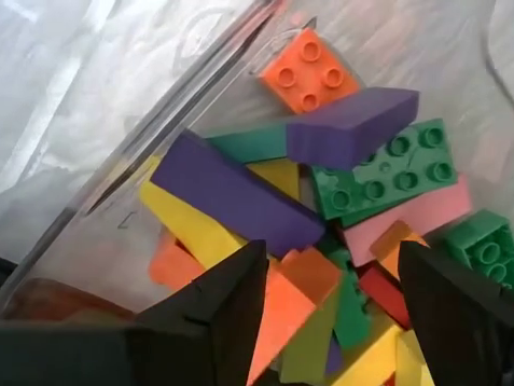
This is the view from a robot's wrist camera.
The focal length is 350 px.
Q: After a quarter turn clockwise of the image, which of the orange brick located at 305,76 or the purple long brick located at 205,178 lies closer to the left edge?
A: The purple long brick.
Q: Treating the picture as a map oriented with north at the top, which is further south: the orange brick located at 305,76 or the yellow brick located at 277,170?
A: The yellow brick.
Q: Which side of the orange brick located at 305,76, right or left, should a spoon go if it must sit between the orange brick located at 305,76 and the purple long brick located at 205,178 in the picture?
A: Left.
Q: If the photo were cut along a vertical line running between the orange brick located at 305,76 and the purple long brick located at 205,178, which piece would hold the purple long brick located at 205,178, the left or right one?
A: Left.
